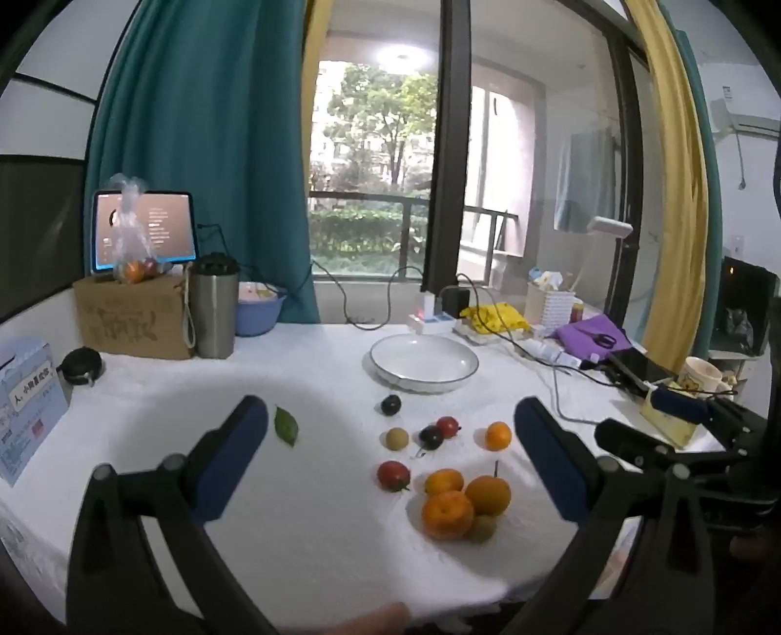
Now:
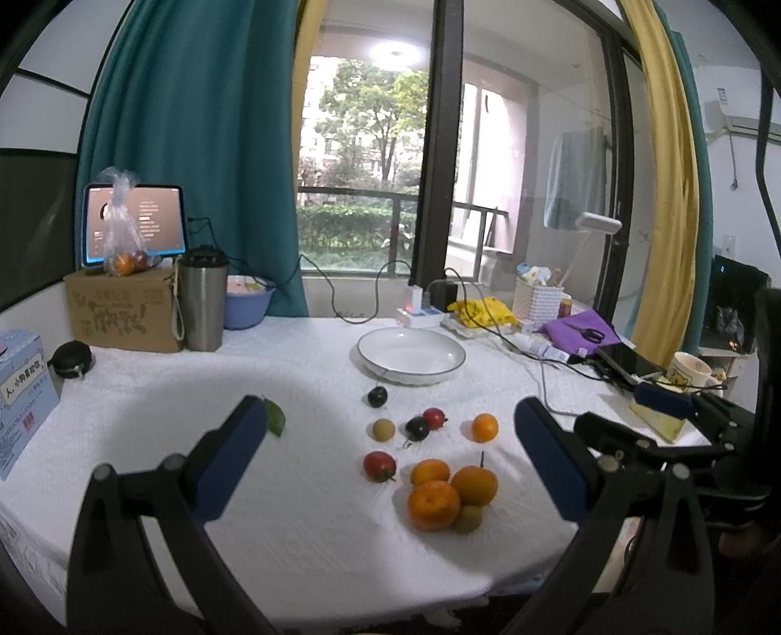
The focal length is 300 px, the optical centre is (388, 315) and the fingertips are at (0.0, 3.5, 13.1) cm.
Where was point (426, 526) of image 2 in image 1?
[440, 535]
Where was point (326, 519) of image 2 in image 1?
[340, 529]
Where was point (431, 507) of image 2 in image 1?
[445, 517]
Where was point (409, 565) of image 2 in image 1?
[423, 574]
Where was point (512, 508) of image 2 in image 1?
[526, 517]
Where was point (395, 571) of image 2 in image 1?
[409, 580]
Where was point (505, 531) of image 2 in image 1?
[519, 539]
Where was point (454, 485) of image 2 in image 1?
[468, 494]
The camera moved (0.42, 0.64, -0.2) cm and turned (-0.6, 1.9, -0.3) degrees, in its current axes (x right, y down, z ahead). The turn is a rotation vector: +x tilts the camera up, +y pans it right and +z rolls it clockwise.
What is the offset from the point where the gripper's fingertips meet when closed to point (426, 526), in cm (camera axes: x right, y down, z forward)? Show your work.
Match in image 1: (440, 535)
Lens distortion: too large to triangulate
Depth ≈ 19.6 cm
Right of the camera ≈ 3.1 cm
Down from the camera ≈ 17.0 cm
Offset = (right, down, depth) - fingertips = (3.1, 17.0, 19.6) - (0.0, 3.5, 13.1) = (3.1, 13.5, 6.5) cm
Between the fingers? no
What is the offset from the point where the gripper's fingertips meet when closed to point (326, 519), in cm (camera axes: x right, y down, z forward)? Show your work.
Match in image 1: (340, 529)
Lens distortion: too large to triangulate
Depth ≈ 20.5 cm
Right of the camera ≈ -5.2 cm
Down from the camera ≈ 17.2 cm
Offset = (right, down, depth) - fingertips = (-5.2, 17.2, 20.5) - (0.0, 3.5, 13.1) = (-5.2, 13.7, 7.4) cm
Between the fingers? no
